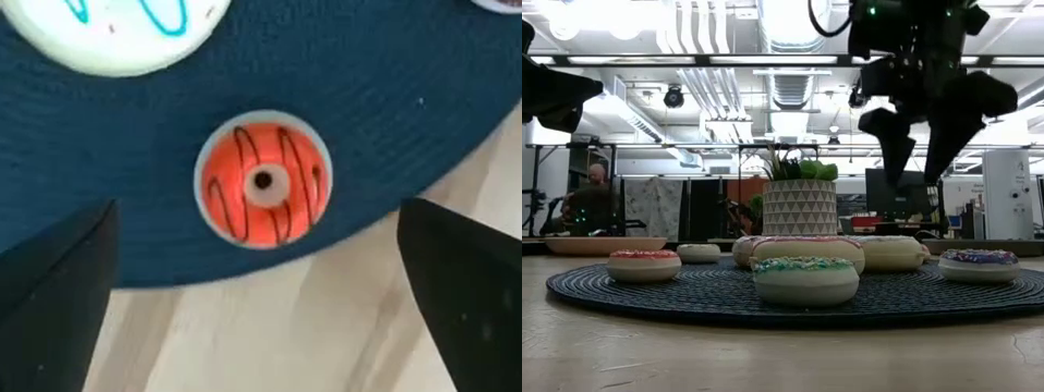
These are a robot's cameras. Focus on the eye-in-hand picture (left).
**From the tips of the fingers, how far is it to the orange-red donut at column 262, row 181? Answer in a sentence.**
The orange-red donut at column 262, row 181 sits 7.3 centimetres from the gripper's fingertips.

